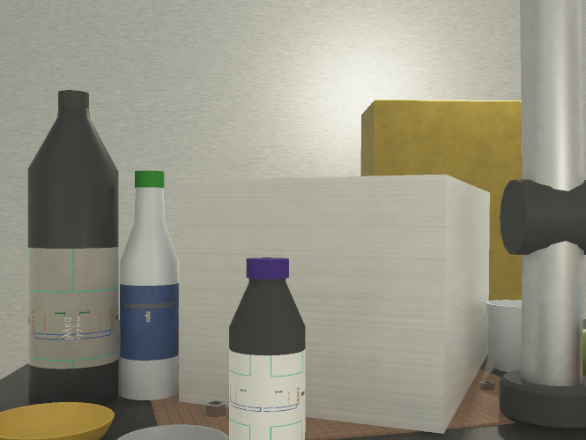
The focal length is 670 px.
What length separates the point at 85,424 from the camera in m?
0.557

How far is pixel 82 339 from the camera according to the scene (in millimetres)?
644

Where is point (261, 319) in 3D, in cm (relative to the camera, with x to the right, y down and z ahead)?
(-2.1, 6.7, 44.9)

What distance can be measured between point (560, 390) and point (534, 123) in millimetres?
236

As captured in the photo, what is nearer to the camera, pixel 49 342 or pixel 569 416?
pixel 569 416

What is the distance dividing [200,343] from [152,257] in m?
0.098

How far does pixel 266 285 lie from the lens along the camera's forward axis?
0.459m

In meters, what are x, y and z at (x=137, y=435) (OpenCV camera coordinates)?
(-0.117, 0.162, 0.502)

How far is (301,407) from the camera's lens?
0.461 metres

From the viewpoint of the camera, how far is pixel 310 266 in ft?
2.019

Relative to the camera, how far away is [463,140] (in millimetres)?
2587

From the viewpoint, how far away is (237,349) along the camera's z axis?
45.4cm

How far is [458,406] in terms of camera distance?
2.147 ft

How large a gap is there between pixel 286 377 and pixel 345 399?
17.1 centimetres

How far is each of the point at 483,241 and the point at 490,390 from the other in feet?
0.674

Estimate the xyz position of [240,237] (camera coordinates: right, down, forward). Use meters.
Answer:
(-0.051, 0.017, 0.642)

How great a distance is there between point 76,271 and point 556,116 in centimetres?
46.5

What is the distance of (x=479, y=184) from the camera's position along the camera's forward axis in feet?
8.495

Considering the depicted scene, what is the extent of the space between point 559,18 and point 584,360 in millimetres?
349
